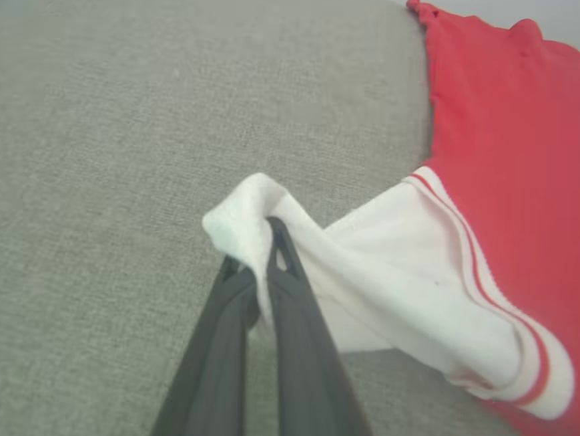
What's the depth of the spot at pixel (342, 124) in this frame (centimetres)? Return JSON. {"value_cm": 20.5}
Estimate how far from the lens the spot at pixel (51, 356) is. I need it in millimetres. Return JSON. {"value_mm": 126}
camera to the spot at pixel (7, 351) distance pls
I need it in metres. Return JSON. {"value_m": 0.124}
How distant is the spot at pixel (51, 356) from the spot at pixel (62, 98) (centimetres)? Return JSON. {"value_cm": 15.2}
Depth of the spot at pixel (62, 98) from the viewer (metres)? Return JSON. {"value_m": 0.191}
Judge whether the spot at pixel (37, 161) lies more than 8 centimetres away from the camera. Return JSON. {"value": true}
